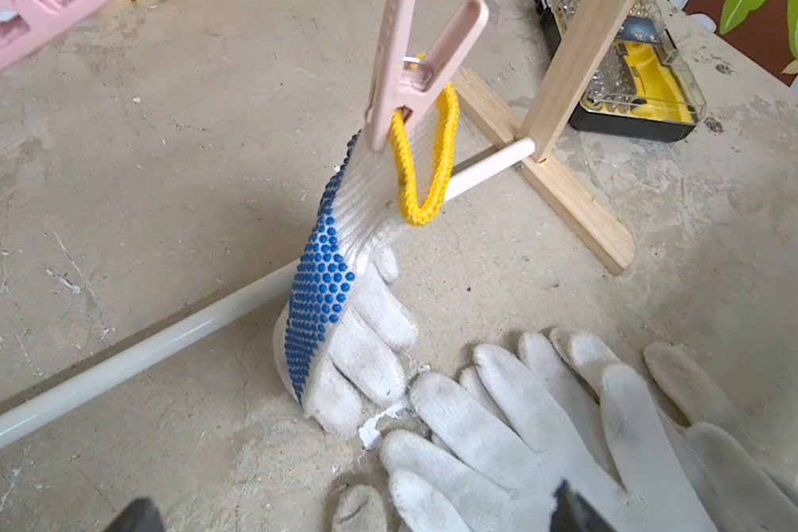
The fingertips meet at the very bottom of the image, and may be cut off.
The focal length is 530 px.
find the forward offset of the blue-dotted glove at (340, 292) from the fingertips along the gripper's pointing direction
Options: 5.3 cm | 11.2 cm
11.2 cm
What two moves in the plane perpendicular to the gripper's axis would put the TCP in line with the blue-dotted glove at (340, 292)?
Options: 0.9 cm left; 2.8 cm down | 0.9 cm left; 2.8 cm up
0.9 cm left; 2.8 cm down
